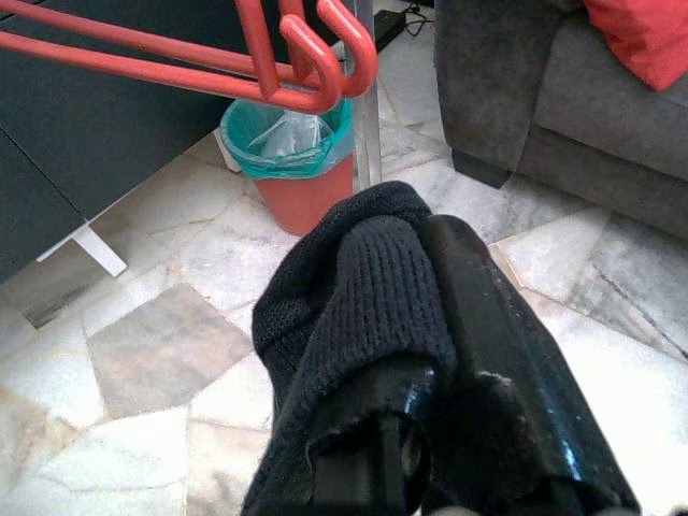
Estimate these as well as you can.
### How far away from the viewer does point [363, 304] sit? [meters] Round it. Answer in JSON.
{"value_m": 0.06}

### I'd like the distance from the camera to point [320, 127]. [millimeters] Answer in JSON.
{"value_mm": 845}

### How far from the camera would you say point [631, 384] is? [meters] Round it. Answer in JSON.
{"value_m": 0.70}

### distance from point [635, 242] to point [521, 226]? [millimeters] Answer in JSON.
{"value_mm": 211}

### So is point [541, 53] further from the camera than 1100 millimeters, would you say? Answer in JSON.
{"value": false}

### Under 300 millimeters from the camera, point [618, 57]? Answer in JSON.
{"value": false}

